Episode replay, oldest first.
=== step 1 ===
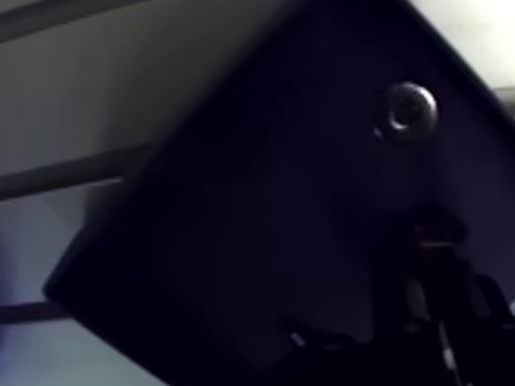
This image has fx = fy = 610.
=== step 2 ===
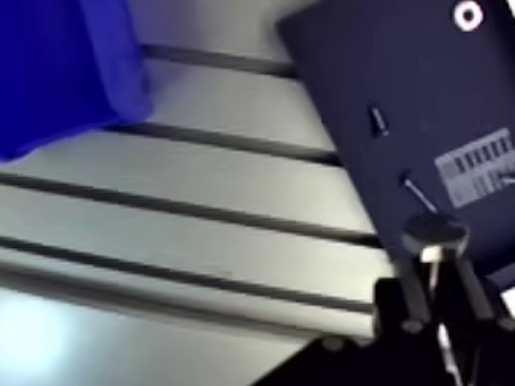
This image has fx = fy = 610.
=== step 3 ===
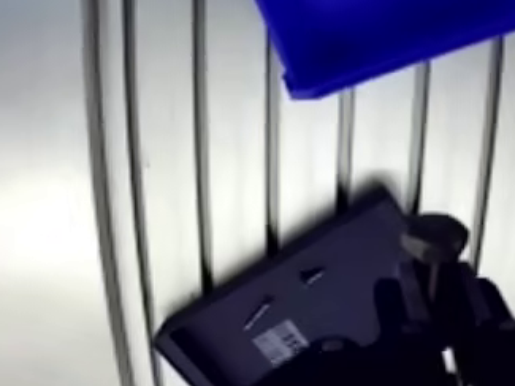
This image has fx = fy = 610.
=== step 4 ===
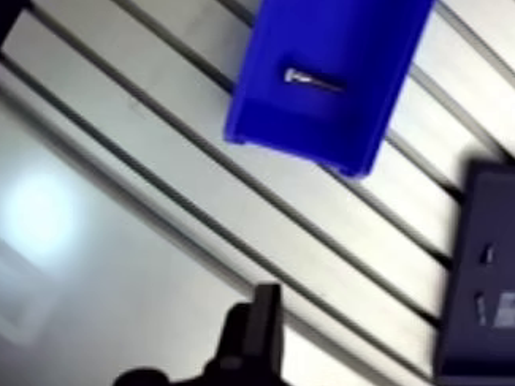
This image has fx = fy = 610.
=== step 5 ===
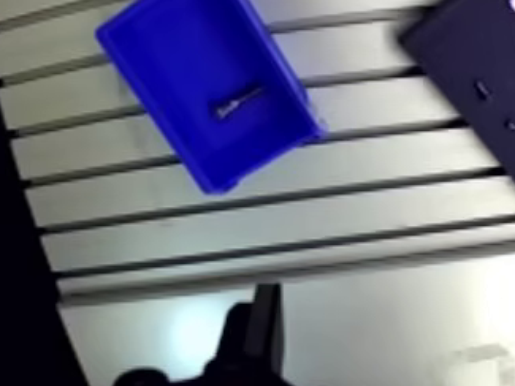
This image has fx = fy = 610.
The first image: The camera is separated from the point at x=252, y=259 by 182 millimeters.
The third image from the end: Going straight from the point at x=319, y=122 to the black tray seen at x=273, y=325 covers 160 millimeters.
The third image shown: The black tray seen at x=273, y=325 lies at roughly 460 millimeters from the camera.
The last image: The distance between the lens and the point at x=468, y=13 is 466 millimeters.
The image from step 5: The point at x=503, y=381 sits 599 millimeters from the camera.
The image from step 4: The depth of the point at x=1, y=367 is 579 millimeters.
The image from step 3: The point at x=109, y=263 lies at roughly 463 millimeters from the camera.
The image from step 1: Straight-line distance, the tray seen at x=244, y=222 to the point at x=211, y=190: 14 millimeters.
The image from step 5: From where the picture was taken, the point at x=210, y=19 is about 485 millimeters away.
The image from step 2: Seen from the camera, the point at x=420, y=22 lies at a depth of 339 millimeters.
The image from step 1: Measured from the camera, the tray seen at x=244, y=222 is 177 millimeters away.
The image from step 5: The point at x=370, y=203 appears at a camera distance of 540 millimeters.
